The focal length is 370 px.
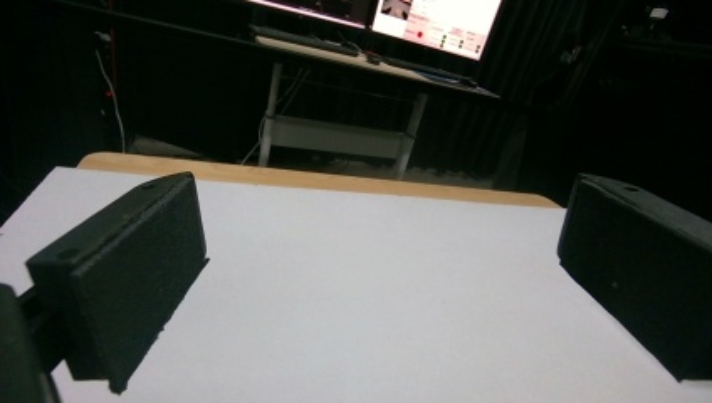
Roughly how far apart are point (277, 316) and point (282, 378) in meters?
0.054

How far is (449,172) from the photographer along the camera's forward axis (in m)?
2.492

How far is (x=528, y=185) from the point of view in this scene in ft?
4.165

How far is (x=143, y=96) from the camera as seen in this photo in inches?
69.00

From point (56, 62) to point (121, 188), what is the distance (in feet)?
3.624

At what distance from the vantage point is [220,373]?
21.7cm

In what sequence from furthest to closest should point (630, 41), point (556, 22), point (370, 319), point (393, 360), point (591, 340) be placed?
1. point (556, 22)
2. point (630, 41)
3. point (591, 340)
4. point (370, 319)
5. point (393, 360)

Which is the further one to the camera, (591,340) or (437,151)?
(437,151)

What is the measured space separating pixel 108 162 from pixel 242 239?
0.270 m

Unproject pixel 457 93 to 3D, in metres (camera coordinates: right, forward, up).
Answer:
(0.344, 1.236, 0.369)

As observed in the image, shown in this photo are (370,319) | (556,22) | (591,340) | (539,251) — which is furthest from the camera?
(556,22)

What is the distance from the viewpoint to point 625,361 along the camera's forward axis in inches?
12.54

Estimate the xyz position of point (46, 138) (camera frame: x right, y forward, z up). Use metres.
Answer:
(-0.981, 1.143, 0.200)

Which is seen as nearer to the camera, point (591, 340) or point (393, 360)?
point (393, 360)

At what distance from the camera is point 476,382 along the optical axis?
0.259 meters

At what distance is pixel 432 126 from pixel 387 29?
3.542 feet

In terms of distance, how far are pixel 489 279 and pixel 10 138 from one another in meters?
1.325

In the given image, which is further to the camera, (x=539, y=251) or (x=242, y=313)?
(x=539, y=251)

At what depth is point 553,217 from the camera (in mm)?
614

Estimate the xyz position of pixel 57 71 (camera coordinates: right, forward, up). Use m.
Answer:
(-0.943, 1.143, 0.413)

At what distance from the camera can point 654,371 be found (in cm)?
31.6

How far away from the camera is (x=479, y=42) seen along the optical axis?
4.538ft

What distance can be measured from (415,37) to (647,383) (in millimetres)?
1304
